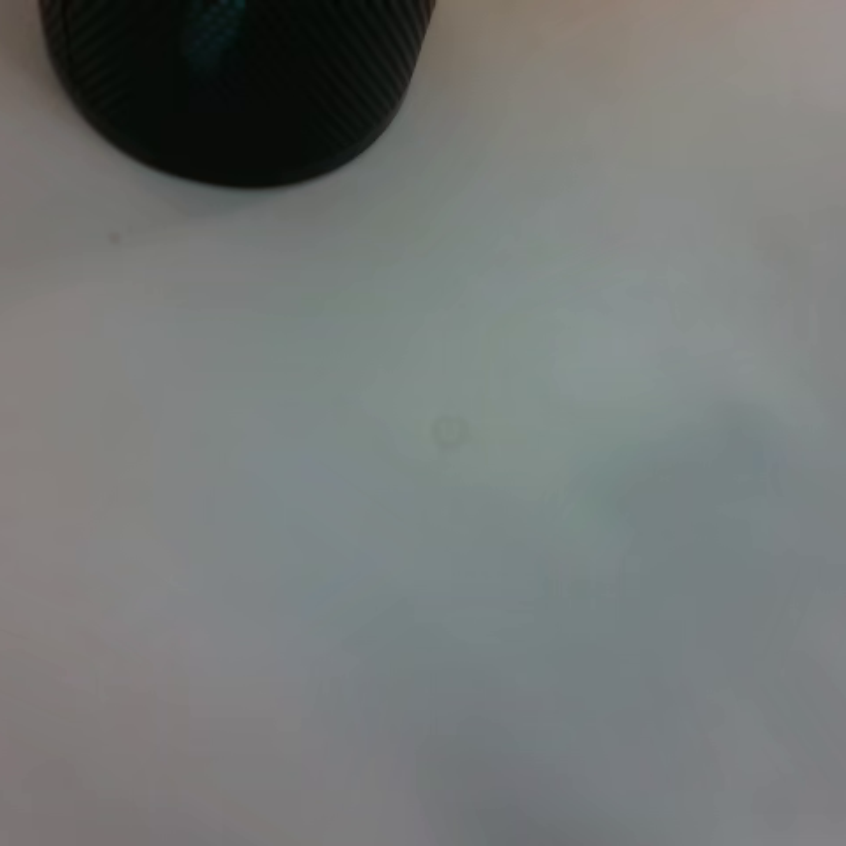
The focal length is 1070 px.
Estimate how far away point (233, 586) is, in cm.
19.8
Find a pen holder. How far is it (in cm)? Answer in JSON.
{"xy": [240, 80], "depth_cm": 19.1}
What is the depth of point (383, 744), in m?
0.194
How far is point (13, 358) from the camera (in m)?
0.203
